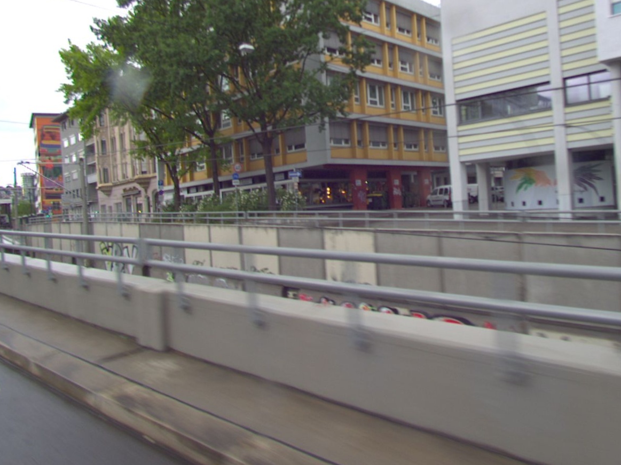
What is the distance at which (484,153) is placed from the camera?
79.3 ft

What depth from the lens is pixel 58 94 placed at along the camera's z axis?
43016 mm

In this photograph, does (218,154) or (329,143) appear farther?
(218,154)

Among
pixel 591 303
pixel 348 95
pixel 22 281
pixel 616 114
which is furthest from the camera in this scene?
pixel 348 95

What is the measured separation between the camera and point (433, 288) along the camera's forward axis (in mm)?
12687

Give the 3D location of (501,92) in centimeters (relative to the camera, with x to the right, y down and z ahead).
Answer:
(864, -615, 2348)

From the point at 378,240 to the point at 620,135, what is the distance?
1159 cm

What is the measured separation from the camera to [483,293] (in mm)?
11725

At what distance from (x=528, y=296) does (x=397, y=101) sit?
3538cm

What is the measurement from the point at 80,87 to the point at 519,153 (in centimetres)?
3277

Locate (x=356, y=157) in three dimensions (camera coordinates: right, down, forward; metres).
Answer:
(3.53, -5.52, 39.98)

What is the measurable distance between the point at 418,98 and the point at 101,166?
4472cm

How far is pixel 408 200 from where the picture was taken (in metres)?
46.8

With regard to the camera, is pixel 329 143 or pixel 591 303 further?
pixel 329 143

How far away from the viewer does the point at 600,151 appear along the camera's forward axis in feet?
77.3

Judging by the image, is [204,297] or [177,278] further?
[177,278]

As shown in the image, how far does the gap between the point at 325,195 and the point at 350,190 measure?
17.5 feet

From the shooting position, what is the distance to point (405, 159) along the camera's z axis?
45.0m

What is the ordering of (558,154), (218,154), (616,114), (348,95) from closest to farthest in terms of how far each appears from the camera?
(616,114)
(558,154)
(348,95)
(218,154)

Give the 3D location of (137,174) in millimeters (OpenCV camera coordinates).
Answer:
(-19960, -6617, 62141)

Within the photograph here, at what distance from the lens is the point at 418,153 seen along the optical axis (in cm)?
4658

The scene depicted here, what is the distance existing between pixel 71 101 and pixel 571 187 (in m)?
37.7

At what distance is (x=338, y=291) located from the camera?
585 inches
